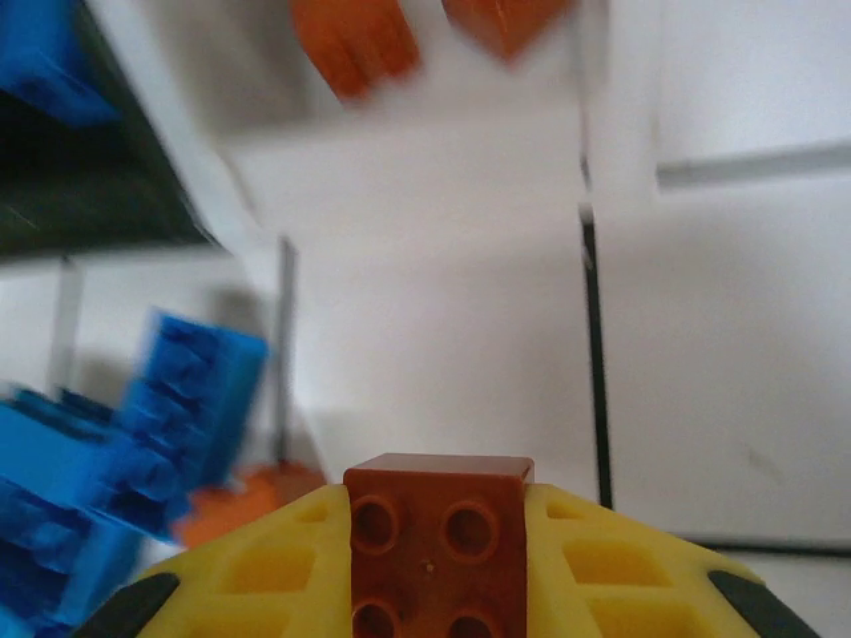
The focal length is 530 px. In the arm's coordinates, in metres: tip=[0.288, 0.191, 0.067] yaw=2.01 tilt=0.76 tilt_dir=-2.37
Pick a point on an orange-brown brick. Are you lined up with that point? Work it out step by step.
Orange-brown brick: at (439, 525)
Spot straight below the gripper: (436, 518)
Offset right in the image ≈ 0.004 m
Offset up in the image ≈ 0.000 m
Image right, in the arm's axes = (cos(yaw), sin(yaw)) = (cos(2.01), sin(2.01)) = (-0.425, 0.905)
Image up, in the arm's axes = (-sin(yaw), cos(yaw)) = (-0.905, -0.425)
Move = offset right × image right + offset up × image up = 0.004 × (-0.425, 0.905) + 0.000 × (-0.905, -0.425) = (-0.002, 0.004) m
Target = tip + move = (0.288, 0.191) + (-0.002, 0.004) = (0.286, 0.195) m
Length of the move = √((-0.002)² + 0.004²) = 0.004 m
Lined up (within 0.02 m)? 0.004 < 0.02, so yes
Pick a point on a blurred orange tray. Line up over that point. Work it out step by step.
Blurred orange tray: at (400, 160)
Spot straight below the gripper: (436, 518)
Offset right in the image ≈ -0.013 m
Offset up in the image ≈ 0.085 m
Image right, in the arm's axes = (cos(yaw), sin(yaw)) = (cos(2.01), sin(2.01)) = (-0.425, 0.905)
Image up, in the arm's axes = (-sin(yaw), cos(yaw)) = (-0.905, -0.425)
Move = offset right × image right + offset up × image up = -0.013 × (-0.425, 0.905) + 0.085 × (-0.905, -0.425) = (-0.071, -0.048) m
Target = tip + move = (0.288, 0.191) + (-0.071, -0.048) = (0.217, 0.143) m
Length of the move = √((-0.071)² + (-0.048)²) = 0.086 m
Lined up before moving (within 0.02 m)? 0.086 ≥ 0.02, so no
